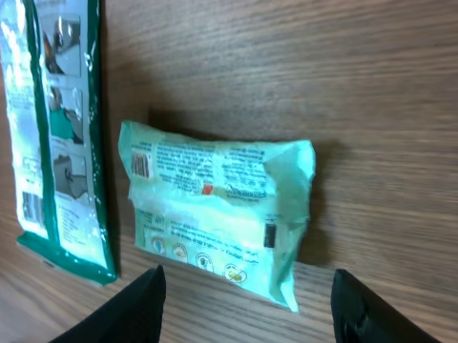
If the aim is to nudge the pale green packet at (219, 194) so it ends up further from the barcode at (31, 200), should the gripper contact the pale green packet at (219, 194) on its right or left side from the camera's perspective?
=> left
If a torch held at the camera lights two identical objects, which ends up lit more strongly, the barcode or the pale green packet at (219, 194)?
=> the pale green packet
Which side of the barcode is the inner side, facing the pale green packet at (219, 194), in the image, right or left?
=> right
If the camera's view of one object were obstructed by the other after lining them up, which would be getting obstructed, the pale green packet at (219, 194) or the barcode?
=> the barcode
